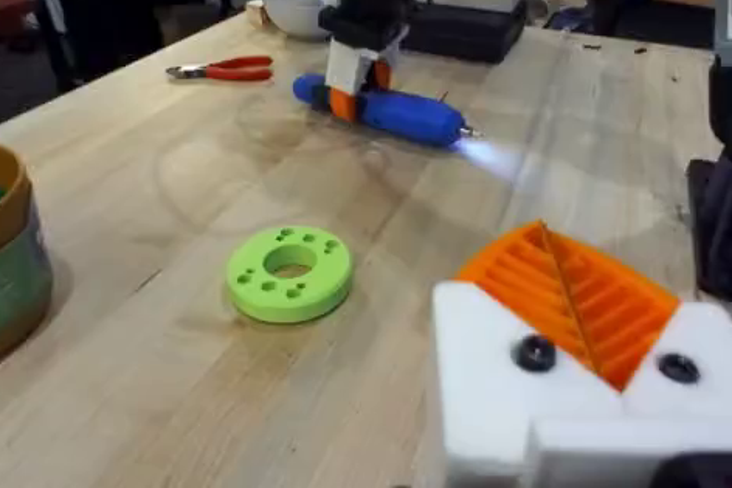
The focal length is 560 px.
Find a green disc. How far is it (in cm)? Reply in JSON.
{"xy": [289, 273], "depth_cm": 41.6}
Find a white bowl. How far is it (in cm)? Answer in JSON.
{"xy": [292, 8], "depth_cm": 79.6}
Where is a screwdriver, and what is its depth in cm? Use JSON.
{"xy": [413, 116], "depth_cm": 57.2}
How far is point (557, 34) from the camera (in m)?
0.903
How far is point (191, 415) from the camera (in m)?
0.321
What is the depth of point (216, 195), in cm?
50.4
